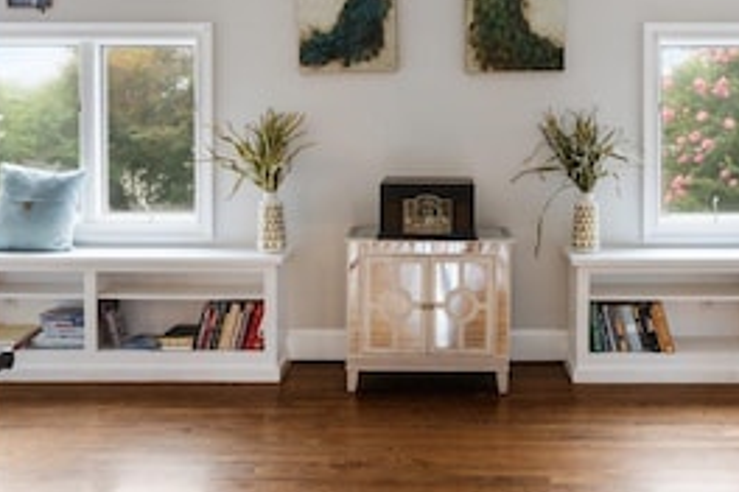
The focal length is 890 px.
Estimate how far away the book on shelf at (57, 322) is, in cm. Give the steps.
Opposite edges: (30, 339), (85, 339)
Physical span ≈ 25.6 cm
Apparent span = 85 - 30 = 55 px
Depth = focal length · physical span / apparent span = 890 · 25.6 / 55 = 414.3 cm
